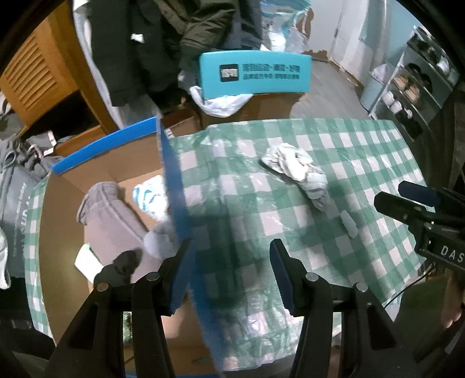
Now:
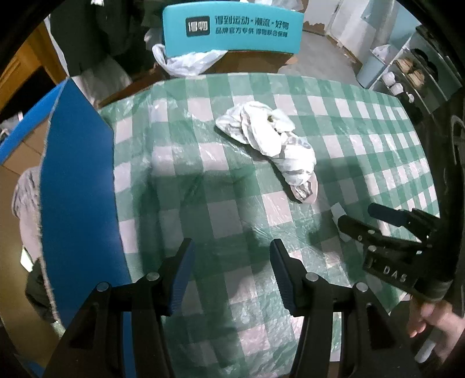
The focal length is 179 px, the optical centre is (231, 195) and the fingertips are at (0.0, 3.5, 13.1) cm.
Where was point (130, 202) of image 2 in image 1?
[203, 213]
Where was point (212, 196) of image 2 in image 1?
[262, 208]
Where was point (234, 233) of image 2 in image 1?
[277, 232]
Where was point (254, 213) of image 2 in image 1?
[289, 219]
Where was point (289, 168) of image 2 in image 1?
[310, 187]
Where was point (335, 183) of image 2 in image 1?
[342, 197]
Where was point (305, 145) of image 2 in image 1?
[319, 172]
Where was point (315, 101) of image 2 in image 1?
[324, 137]
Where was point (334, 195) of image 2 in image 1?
[342, 205]
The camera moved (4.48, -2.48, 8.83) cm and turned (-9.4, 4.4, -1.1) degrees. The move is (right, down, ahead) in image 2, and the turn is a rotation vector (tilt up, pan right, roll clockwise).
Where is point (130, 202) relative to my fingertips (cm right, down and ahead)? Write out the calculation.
In image 1: (203, 213)
Lens distortion: too large to triangulate
Estimated depth ≈ 16.7 cm
Right of the camera ≈ -10.7 cm
Down from the camera ≈ 0.7 cm
Offset = (right, down, depth) - fingertips = (-10.7, 0.7, 16.7) - (0.0, 3.5, 13.1) = (-10.7, -2.8, 3.6) cm
Between the fingers? no
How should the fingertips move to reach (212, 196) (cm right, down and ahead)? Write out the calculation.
In image 1: (262, 208)
Lens distortion: small
Corrected for the turn = (262, 208) rotated by (9.4, -4.4, 1.1) degrees = (248, 179)
Disparity in x = 248 - 212 = 36 px
Pixels from centre = 248 - 231 = 17 px
Depth = (focal length * move right - pixels from centre * move ahead) / disparity = (179 * 4.48 - 17 * 8.83) / 36 = (801.92 - 150.11) / 36 = 651.81 / 36 = 18.1 cm
Right of the camera = (x - centre x) * depth / focal length = (212 - 231) * 18.1 / 179 = -1.9 cm
Down from the camera = (y - centre y) * depth / focal length = (196 - 195) * 18.1 / 179 = 0.1 cm
Offset = (right, down, depth) - fingertips = (-1.9, 0.1, 18.1) - (0.0, 3.5, 13.1) = (-1.9, -3.4, 5.0) cm
Between the fingers? no
